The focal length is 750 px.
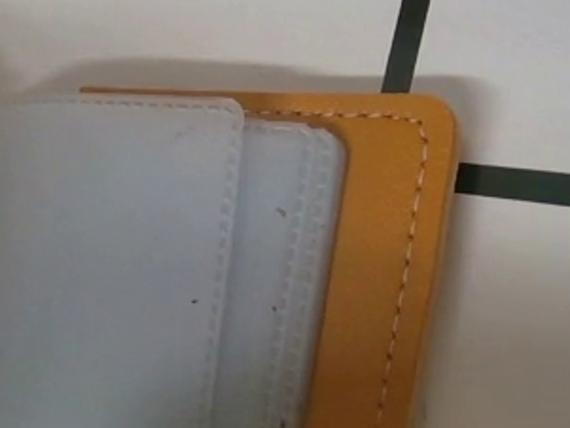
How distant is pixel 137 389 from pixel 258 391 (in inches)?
0.62

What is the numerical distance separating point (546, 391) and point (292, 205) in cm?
3.7

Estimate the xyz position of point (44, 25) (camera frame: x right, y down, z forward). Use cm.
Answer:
(-4.3, -3.4, 13.6)

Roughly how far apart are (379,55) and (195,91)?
2.8 cm

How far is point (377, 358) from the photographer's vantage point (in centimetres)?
8.8

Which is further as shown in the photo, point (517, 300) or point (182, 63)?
point (182, 63)

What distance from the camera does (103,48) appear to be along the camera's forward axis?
12.9 cm

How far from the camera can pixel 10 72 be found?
5.36 inches

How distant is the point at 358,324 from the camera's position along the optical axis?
0.090m

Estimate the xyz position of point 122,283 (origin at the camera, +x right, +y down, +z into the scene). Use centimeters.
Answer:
(-2.1, 0.9, 9.6)

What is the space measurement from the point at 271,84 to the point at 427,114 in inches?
1.11

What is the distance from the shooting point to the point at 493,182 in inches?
3.85

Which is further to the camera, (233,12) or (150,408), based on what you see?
(233,12)

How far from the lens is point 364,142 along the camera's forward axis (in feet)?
0.315

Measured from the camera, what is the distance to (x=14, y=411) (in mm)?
98

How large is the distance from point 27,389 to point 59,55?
62mm

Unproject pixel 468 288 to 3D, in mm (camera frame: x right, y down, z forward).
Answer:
(23, 9, 95)

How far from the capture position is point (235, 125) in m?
0.095

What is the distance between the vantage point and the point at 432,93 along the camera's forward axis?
0.341 feet

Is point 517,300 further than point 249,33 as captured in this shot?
No

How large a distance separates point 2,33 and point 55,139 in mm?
46
